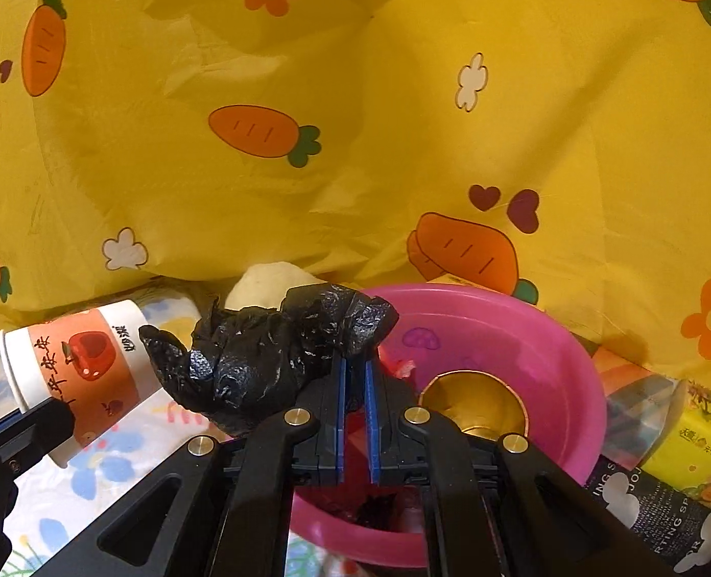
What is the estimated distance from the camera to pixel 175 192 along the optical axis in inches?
14.73

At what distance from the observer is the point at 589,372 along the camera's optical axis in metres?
0.155

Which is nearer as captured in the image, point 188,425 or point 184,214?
point 188,425

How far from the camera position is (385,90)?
388 mm

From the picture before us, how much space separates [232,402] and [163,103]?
0.449m

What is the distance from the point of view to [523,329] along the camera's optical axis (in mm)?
232

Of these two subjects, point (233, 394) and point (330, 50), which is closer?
point (233, 394)

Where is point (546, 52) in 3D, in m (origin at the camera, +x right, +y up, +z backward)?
(0.182, 0.221, -0.193)

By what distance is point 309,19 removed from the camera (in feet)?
1.046

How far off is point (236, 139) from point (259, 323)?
1.300 ft

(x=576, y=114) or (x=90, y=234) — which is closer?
(x=576, y=114)

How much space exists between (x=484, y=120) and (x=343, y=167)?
0.823 feet

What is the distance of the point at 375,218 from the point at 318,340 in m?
0.421

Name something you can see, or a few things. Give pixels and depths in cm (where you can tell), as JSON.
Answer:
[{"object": "paper cup", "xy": [78, 370]}, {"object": "black plastic bag", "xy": [268, 359], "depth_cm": 10.0}, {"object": "gold round lid", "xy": [473, 404]}, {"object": "pink basin", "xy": [550, 354], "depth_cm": 20.1}]

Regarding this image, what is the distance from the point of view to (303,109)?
404mm

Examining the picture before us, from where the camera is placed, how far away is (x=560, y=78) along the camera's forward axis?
19.8 cm

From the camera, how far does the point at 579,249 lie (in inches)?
10.59

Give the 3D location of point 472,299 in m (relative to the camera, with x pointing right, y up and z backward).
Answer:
(0.105, -0.010, -0.269)
